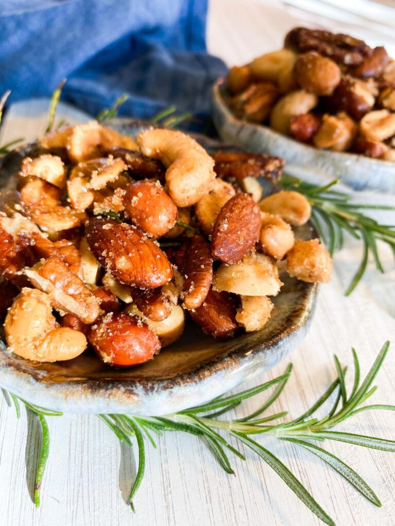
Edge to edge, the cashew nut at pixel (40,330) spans 14 mm.
